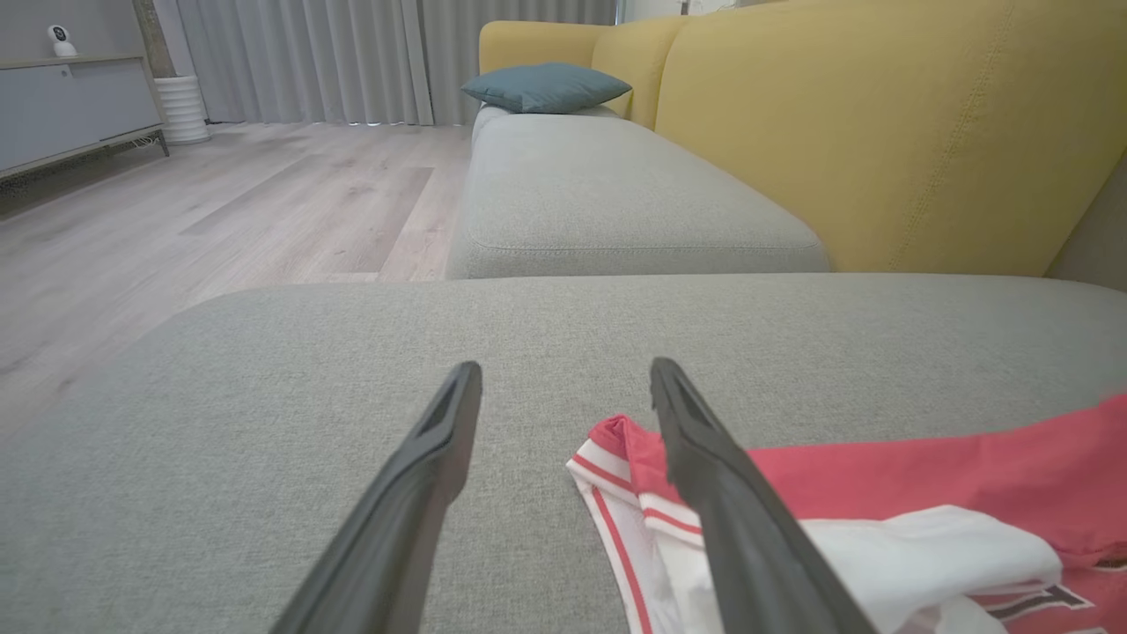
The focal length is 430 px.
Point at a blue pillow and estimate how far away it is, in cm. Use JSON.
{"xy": [547, 84], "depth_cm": 147.4}
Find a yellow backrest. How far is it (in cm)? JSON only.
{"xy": [880, 132], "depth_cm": 57.6}
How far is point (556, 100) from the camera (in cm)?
146.0
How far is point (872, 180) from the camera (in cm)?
59.0
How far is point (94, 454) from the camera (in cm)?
21.6
